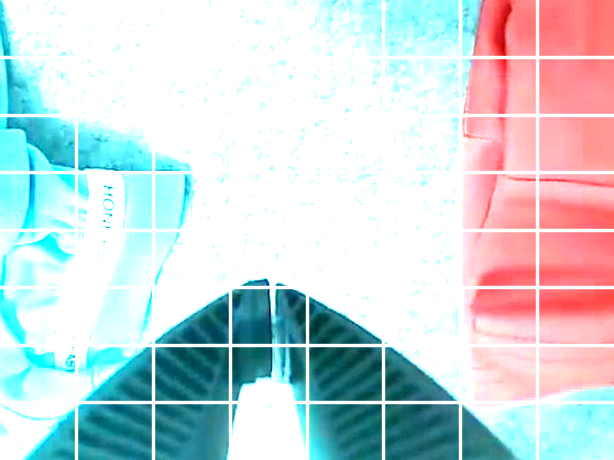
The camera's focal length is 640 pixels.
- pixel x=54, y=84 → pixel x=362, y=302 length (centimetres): 12
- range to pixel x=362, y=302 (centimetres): 22
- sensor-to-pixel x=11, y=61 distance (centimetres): 18
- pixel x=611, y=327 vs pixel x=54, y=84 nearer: pixel x=54, y=84
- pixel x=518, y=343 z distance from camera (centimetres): 22
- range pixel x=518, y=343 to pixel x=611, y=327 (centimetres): 3
